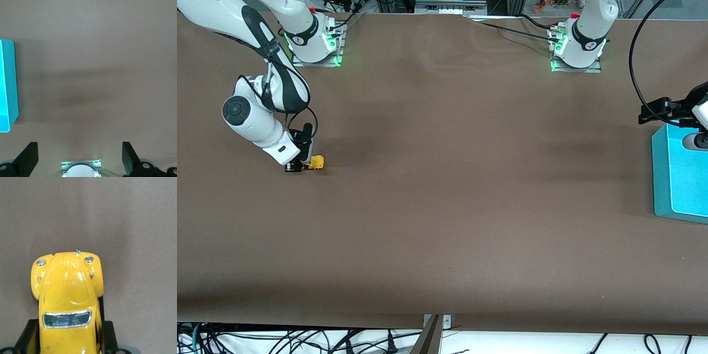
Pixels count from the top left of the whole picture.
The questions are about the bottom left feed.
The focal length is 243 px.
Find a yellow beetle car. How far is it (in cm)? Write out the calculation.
Pixel: (67, 320)
Opposite edges: (40, 327), (101, 320)
Apparent span = √((101 - 40)² + (327 - 320)²) = 61 px
Physical span ≈ 3.7 cm
Depth = focal length × physical span / apparent span = 243 × 3.7 / 61 = 14.7 cm
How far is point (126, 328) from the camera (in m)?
0.178
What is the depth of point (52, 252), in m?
0.175
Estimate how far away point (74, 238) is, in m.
0.173
